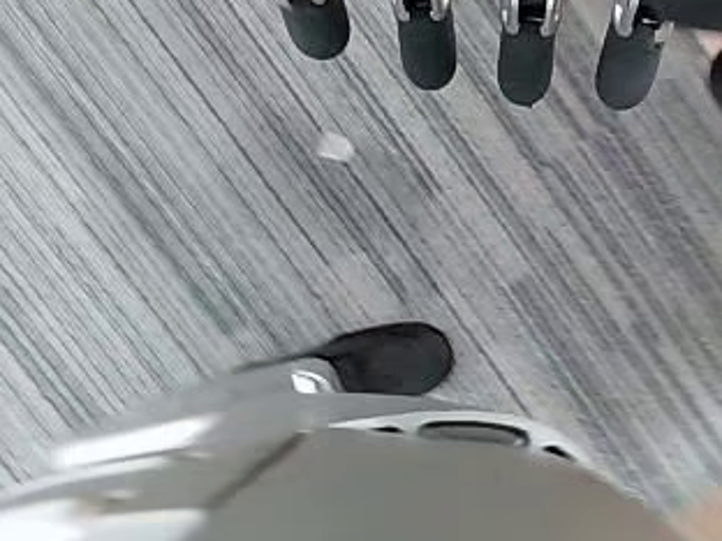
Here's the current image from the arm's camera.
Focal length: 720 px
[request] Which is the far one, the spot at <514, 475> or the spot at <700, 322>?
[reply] The spot at <700, 322>
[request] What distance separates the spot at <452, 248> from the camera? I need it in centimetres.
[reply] 60.0 centimetres
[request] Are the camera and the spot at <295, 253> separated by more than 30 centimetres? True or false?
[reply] True
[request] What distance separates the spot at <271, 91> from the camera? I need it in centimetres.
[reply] 60.0 centimetres
